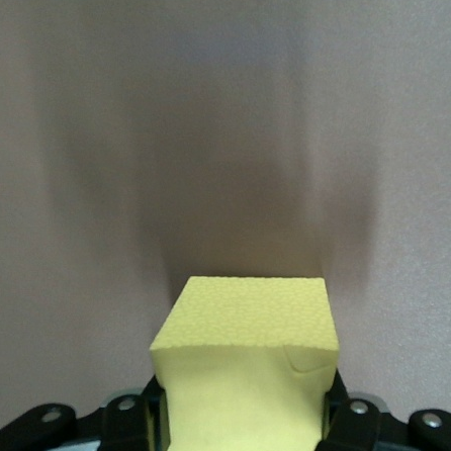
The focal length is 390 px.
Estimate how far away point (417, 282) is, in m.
0.17
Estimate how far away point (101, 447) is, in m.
0.09
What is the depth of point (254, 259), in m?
0.17
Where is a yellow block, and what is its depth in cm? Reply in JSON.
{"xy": [245, 348], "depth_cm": 11.8}
